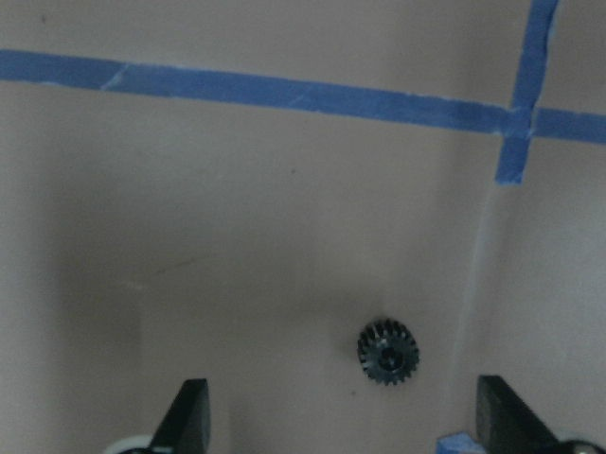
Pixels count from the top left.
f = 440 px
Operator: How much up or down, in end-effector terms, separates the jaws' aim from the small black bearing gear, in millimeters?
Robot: It's 12 mm up.
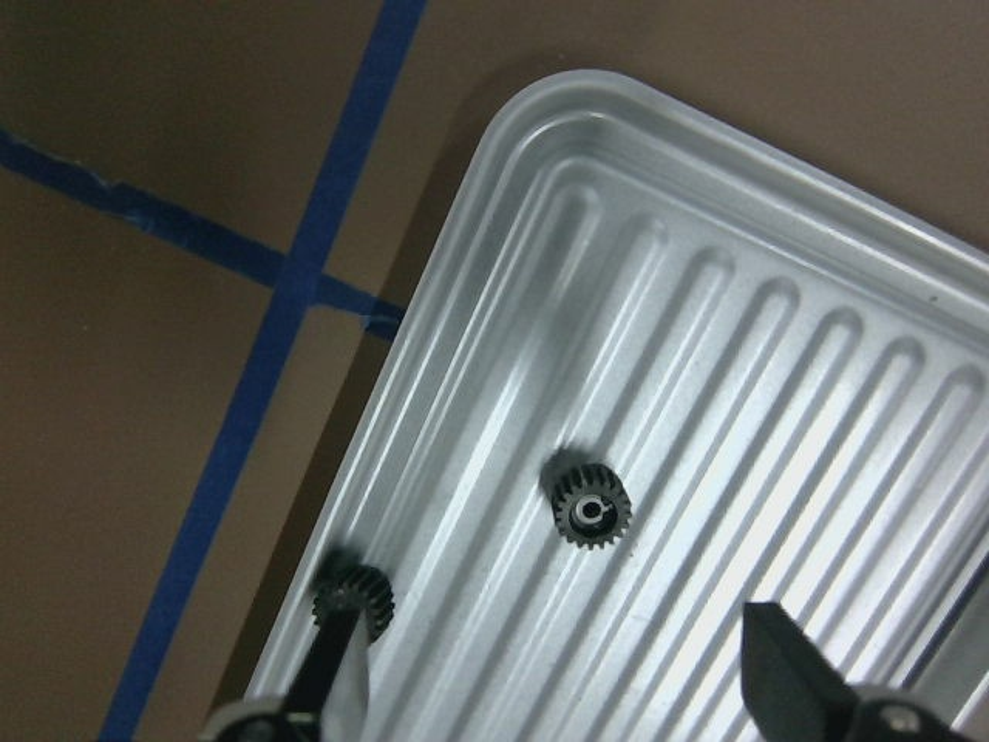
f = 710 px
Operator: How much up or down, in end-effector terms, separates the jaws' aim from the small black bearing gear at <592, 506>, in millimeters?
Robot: It's 18 mm up.
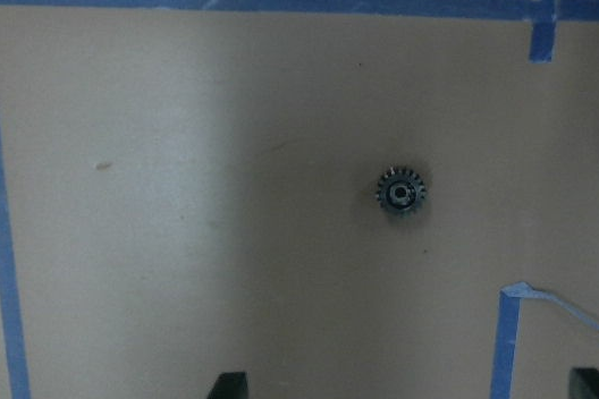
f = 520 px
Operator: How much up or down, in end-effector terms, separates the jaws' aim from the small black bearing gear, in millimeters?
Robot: It's 51 mm up.
